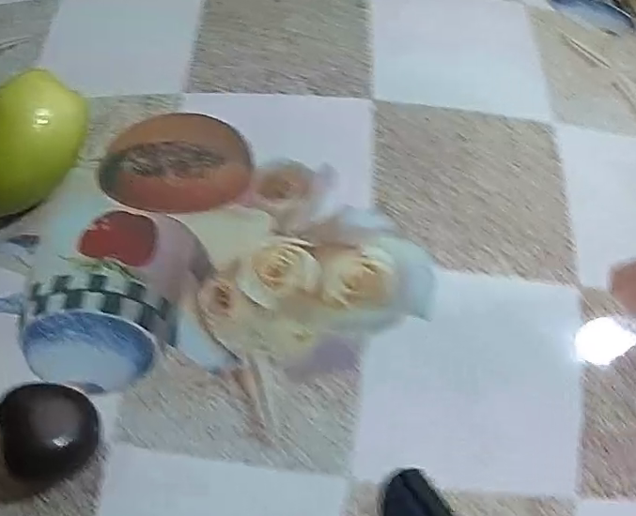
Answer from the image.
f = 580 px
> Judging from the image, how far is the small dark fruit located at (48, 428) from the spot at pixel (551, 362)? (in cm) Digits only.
14
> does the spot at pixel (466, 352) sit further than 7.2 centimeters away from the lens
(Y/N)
Y
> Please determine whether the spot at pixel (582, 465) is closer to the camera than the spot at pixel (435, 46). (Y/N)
Y
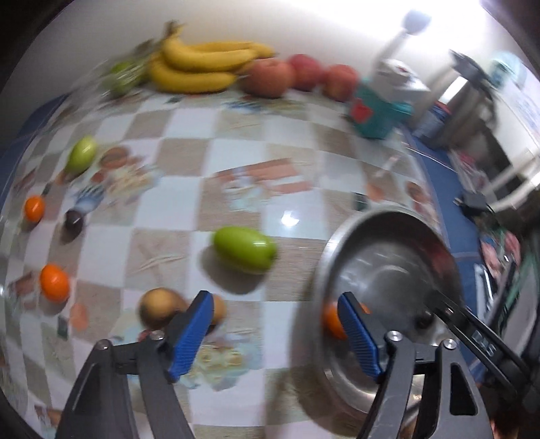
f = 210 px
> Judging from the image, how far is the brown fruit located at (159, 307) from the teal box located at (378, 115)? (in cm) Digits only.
37
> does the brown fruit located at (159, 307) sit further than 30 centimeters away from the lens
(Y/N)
N
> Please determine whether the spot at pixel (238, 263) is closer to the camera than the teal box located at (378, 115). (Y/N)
Y
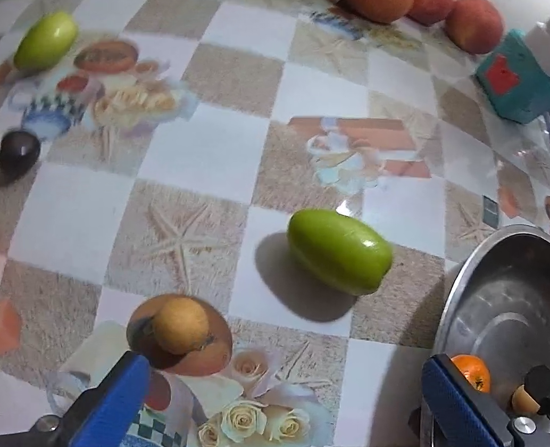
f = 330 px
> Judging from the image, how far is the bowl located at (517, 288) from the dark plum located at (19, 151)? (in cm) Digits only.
36
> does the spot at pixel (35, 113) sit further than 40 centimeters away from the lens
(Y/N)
N
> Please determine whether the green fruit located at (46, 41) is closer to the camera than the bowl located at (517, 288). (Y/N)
Y
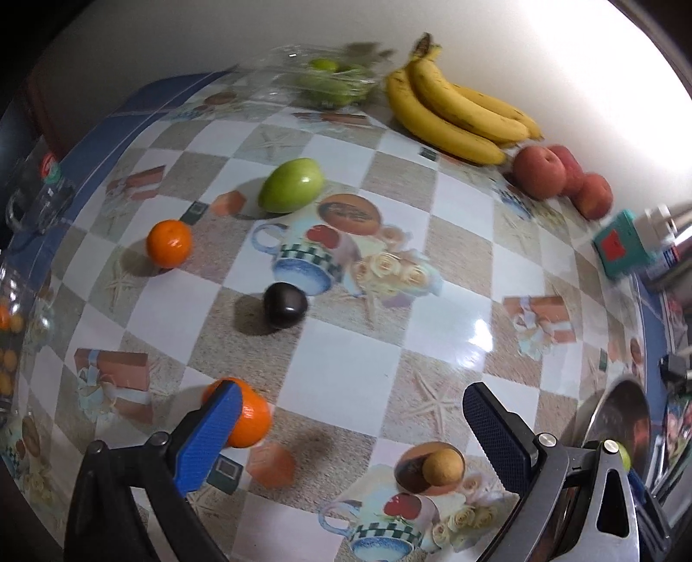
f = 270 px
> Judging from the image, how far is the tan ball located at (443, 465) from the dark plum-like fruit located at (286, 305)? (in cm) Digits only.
14
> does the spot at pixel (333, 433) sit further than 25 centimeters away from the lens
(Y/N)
N
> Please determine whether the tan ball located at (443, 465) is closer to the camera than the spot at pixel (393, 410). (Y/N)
Y
